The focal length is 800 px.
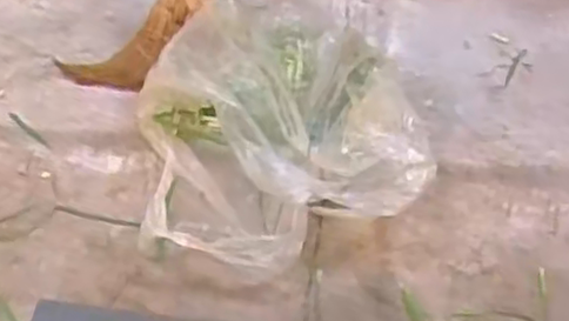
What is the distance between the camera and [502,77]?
1.447 metres

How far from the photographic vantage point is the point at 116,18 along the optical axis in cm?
146.3

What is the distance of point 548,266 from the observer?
1156mm

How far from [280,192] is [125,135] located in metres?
0.319

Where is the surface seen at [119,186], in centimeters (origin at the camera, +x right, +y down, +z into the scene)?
(-24.5, 3.8, 118.7)

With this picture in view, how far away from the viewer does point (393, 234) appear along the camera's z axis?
1169 mm

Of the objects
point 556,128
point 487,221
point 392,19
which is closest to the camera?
point 487,221

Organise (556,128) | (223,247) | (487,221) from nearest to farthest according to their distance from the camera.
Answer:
(223,247)
(487,221)
(556,128)

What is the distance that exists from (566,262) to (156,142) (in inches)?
24.71

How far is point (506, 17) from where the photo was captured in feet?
5.272

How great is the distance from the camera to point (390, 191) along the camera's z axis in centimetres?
110.2

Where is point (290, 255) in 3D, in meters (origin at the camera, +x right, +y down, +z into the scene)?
(0.009, 0.128, 1.077)

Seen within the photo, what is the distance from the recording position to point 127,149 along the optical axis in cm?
123.8

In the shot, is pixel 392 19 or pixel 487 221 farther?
pixel 392 19

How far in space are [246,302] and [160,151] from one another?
0.929ft

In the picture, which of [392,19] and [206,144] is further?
[392,19]

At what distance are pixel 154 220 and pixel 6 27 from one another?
0.539m

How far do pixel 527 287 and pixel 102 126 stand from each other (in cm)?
68.6

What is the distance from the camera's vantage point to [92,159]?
121.3 cm

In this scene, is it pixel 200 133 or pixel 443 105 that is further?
pixel 443 105

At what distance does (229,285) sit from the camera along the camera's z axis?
43.95 inches

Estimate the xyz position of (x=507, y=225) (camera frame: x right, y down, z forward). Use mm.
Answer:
(332, 96, 1202)

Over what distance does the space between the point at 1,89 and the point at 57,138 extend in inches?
5.44
